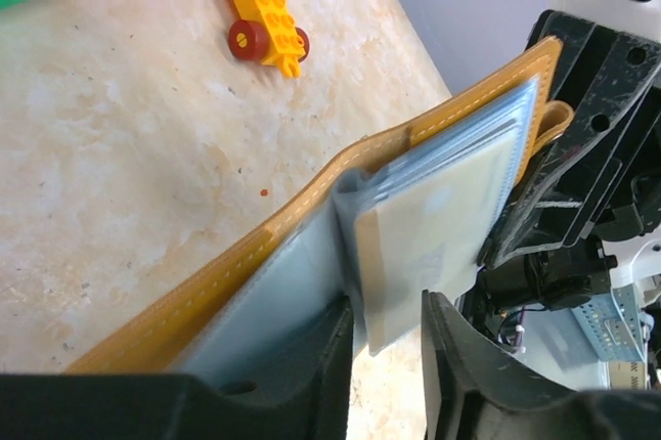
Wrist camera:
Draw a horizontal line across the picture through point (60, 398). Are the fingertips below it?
No.
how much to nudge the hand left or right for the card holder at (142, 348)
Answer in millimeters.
From here, 46 millimeters to the left.
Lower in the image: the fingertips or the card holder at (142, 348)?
The card holder at (142, 348) is lower in the image.
